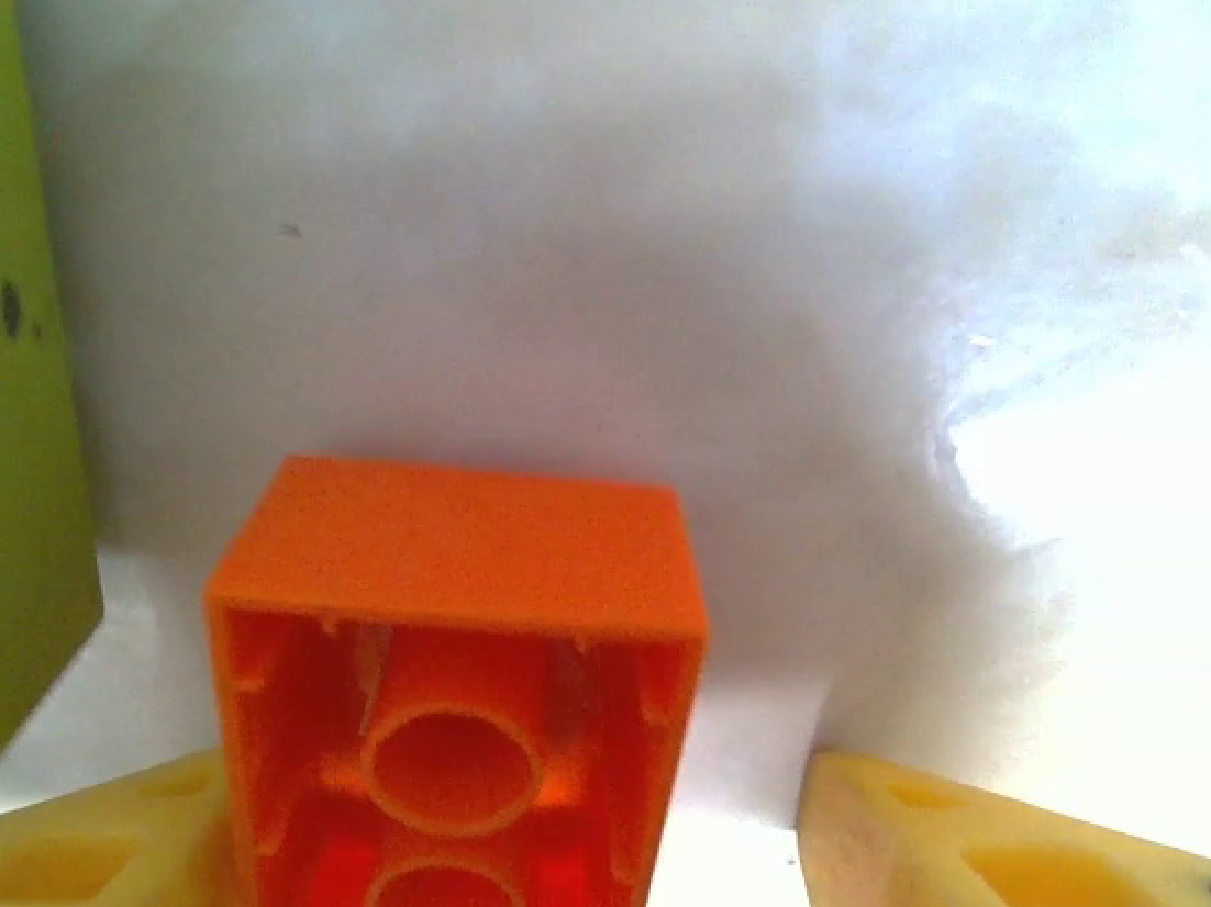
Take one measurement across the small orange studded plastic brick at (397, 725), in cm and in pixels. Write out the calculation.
Physical size ~ 3.2 cm
Opposite edges: (225, 725), (684, 725)
Size in pixels = 684 - 225 = 459 px
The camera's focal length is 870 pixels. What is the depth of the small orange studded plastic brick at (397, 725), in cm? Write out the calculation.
Distance from the camera = focal length * physical size / size in pixels = 870 * 3.2 / 459 = 6.1 cm
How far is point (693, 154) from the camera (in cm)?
6.2
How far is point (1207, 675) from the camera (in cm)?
8.4
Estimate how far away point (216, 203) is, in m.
0.065
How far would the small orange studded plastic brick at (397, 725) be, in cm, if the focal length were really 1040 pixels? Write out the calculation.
Distance from the camera = focal length * physical size / size in pixels = 1040 * 3.2 / 459 = 7.3 cm
